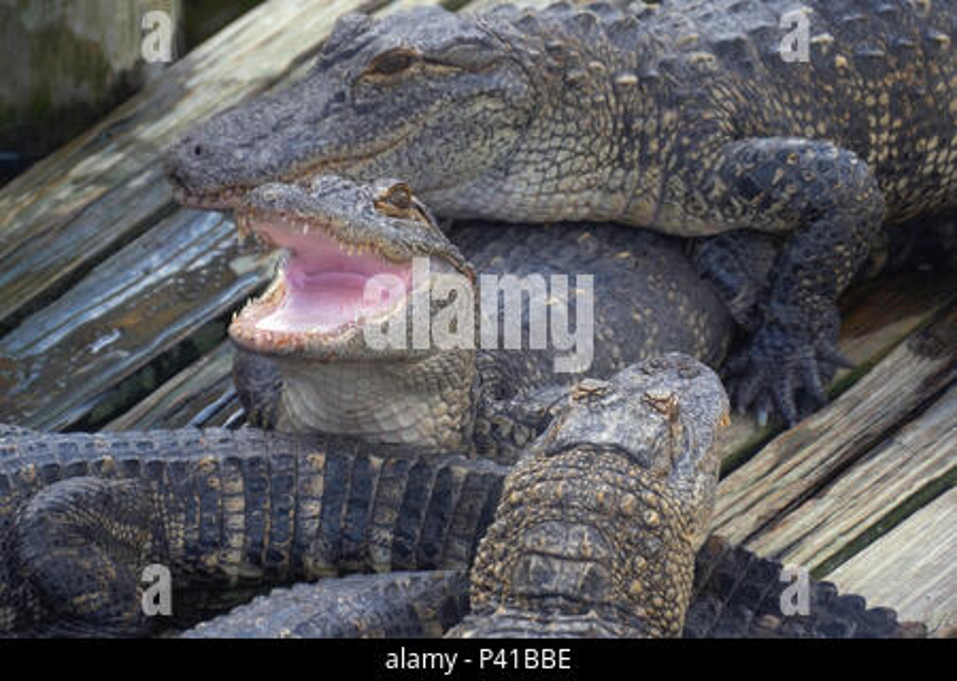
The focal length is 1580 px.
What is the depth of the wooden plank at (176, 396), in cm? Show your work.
Edge pixels: (105, 430), (230, 343)
Real size ≈ 40.1 cm
Size in the image = √((230 - 105)² + (430 - 343)²) = 152 px
Distance from the camera = focal length · real size / size in the image = 1580 · 40.1 / 152 = 416.8 cm
